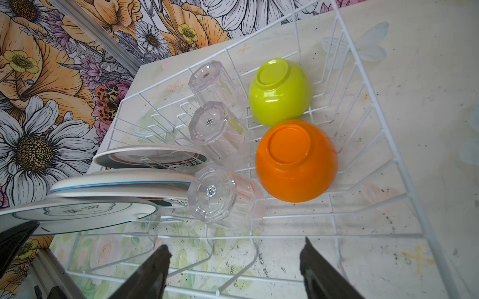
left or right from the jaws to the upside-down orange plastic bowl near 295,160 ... right
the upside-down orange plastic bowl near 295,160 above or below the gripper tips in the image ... above
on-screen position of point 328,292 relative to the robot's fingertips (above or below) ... below
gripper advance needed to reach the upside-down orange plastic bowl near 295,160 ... 4.5in
